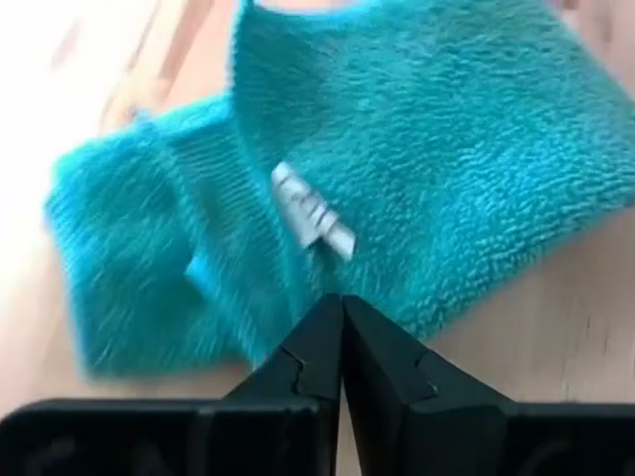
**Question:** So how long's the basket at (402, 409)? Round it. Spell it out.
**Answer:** Not visible.

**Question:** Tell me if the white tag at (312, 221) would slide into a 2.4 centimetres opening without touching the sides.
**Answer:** Yes.

